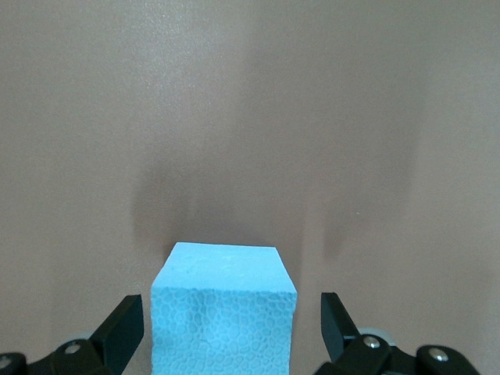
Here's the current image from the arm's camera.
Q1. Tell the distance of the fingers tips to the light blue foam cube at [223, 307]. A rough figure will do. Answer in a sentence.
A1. From the fingertips, the distance to the light blue foam cube at [223, 307] comes to 4 cm.

